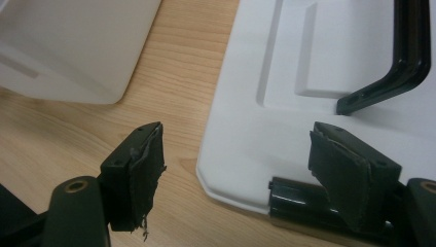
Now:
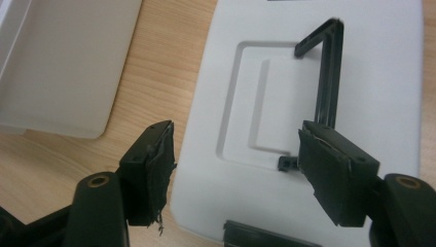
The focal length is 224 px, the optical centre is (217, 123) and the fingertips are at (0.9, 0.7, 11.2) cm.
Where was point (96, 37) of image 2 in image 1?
out of view
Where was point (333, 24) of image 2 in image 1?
out of view
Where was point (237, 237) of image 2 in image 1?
[288, 195]
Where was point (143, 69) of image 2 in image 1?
[169, 36]
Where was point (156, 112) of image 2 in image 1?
[182, 76]
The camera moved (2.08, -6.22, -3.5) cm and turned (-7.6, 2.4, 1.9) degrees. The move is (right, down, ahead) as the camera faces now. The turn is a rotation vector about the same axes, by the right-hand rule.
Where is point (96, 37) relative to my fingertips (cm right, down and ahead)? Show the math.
In image 1: out of view, so can't triangulate
Depth ≈ 22.2 cm
Right of the camera = (x - centre x) * depth / focal length = (96 - 217) * 22.2 / 224 = -12.0 cm
Down from the camera = (y - centre y) * depth / focal length = (37 - 123) * 22.2 / 224 = -8.5 cm
From the fingertips = (right, down, depth) - fingertips = (-12.0, -8.5, 22.2) - (0.9, 0.7, 11.2) = (-12.9, -9.2, 11.0) cm
If I closed now, would that point be between the fingertips? no
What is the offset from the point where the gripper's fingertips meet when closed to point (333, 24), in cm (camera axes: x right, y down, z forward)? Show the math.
In image 1: out of view, so can't triangulate
Depth ≈ 14.6 cm
Right of the camera = (x - centre x) * depth / focal length = (333 - 217) * 14.6 / 224 = 7.6 cm
Down from the camera = (y - centre y) * depth / focal length = (24 - 123) * 14.6 / 224 = -6.5 cm
From the fingertips = (right, down, depth) - fingertips = (7.6, -6.5, 14.6) - (0.9, 0.7, 11.2) = (6.7, -7.2, 3.4) cm
If I closed now, would that point be between the fingertips? no
